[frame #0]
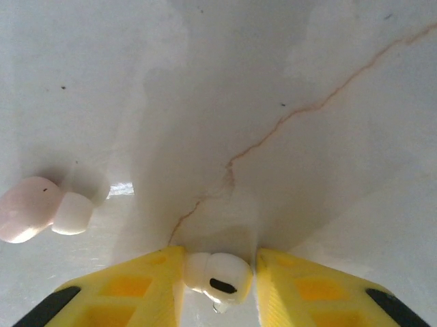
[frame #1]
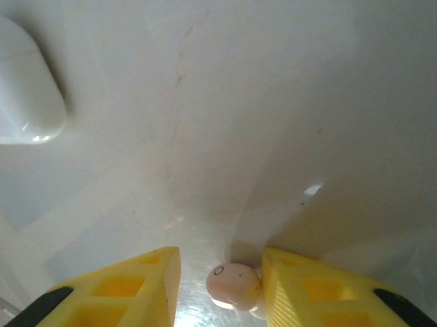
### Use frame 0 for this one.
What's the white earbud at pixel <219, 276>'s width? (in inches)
0.6 inches

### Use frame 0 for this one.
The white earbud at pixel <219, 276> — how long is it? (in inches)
0.8 inches

